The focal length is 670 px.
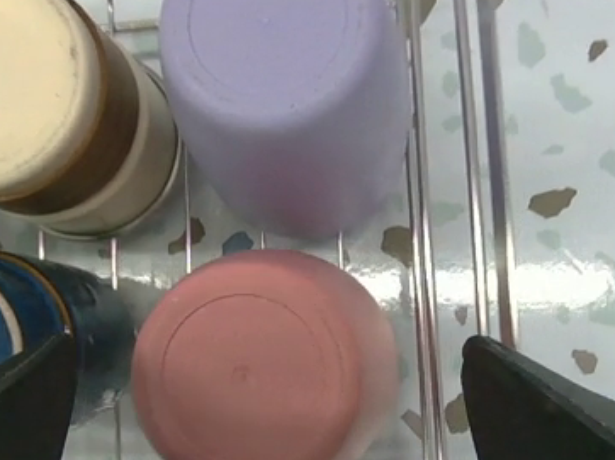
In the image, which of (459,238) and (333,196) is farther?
(459,238)

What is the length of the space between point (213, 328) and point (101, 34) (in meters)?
0.102

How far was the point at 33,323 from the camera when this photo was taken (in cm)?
18.3

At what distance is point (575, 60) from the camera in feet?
0.947

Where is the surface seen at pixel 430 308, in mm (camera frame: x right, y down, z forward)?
(50, 32, 276)

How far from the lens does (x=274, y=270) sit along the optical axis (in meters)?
0.149

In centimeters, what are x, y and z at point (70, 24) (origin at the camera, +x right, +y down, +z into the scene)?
(-6.5, -5.6, 18.3)

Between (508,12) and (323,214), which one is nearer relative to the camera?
(323,214)

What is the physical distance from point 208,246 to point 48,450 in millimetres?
163

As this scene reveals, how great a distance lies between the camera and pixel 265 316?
0.477 ft

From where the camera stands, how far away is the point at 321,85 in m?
0.153

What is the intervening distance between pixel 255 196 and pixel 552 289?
146 millimetres

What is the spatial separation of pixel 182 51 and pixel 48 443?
9.2 cm

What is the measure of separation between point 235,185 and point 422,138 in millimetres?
123

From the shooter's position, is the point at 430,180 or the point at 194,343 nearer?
the point at 194,343

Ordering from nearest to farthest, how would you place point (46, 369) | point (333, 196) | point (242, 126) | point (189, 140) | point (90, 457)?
point (46, 369) → point (242, 126) → point (189, 140) → point (333, 196) → point (90, 457)

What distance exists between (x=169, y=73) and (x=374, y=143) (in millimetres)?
58

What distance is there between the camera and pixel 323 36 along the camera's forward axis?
0.505 ft

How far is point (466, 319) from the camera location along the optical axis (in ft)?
0.902

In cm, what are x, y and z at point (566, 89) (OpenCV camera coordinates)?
(10.8, -5.8, 28.7)

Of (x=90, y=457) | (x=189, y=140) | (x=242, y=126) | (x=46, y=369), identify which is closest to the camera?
(x=46, y=369)

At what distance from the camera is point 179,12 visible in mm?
159

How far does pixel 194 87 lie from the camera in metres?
0.156
